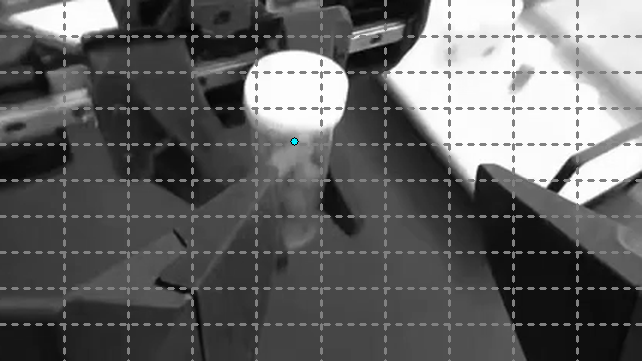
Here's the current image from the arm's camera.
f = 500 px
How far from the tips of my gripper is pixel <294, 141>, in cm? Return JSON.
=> {"estimate_cm": 3.2}
